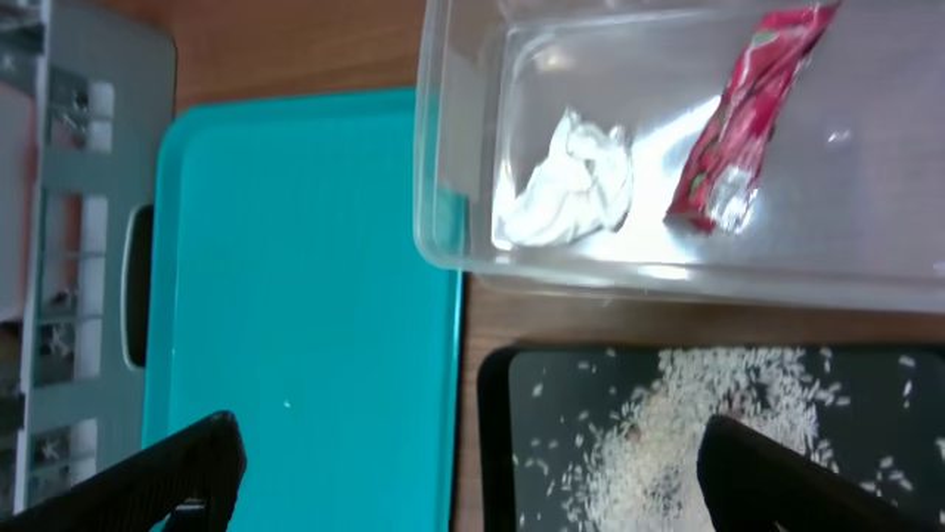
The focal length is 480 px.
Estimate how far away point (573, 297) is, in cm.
32.6
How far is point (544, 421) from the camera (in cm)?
32.8
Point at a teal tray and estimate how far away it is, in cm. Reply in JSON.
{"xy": [303, 337], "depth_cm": 39.6}
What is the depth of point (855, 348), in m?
0.270
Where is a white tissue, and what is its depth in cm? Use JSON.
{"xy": [576, 198], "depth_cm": 28.4}
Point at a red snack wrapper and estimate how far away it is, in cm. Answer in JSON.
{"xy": [716, 185], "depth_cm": 28.4}
